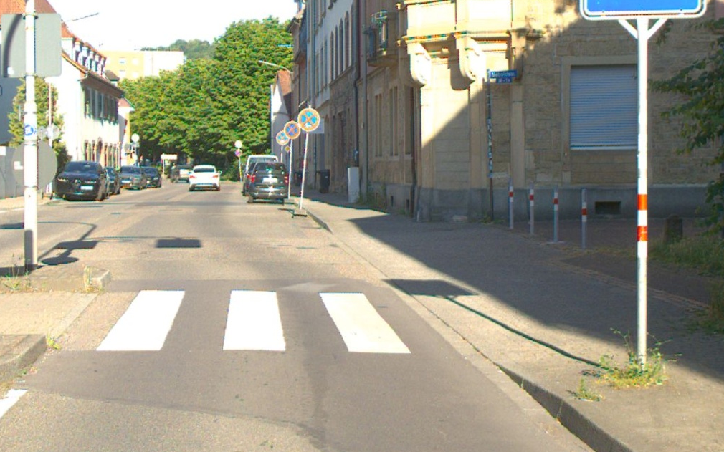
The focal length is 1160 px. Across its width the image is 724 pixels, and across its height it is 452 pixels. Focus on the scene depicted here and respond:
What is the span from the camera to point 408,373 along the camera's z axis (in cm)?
859

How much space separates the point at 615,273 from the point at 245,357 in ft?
23.0

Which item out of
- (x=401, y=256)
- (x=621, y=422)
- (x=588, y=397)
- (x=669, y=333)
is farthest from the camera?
(x=401, y=256)

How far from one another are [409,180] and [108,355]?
21658 mm

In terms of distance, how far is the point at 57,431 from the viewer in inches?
266

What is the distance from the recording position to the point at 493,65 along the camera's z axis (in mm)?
25907

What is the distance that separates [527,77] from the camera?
25891 millimetres

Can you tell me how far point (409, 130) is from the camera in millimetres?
30533

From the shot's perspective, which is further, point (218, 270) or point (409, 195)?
point (409, 195)

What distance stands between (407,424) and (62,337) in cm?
394

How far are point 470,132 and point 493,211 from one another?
1.78 meters

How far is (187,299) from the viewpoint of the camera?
12.6m

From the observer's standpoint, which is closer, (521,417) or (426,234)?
(521,417)

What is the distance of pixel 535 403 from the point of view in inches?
304

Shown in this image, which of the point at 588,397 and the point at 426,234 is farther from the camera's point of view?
the point at 426,234

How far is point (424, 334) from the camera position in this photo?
1039cm

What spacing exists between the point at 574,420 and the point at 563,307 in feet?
15.5

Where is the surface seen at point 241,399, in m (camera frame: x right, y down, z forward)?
(-0.77, 1.06, 7.48)

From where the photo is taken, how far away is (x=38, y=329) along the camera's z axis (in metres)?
10.5

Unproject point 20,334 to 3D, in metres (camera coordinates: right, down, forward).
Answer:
(-2.99, 0.91, 10.07)

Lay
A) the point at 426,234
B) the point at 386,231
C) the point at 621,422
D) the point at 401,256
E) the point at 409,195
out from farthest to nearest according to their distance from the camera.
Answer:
1. the point at 409,195
2. the point at 386,231
3. the point at 426,234
4. the point at 401,256
5. the point at 621,422

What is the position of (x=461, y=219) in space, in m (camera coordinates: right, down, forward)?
(2.25, -0.15, 26.31)

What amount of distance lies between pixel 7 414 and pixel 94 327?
3516 mm
